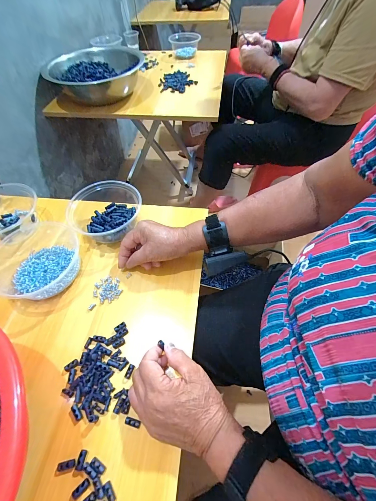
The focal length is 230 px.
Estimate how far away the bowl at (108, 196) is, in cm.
44.6
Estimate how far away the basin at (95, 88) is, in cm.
76.1
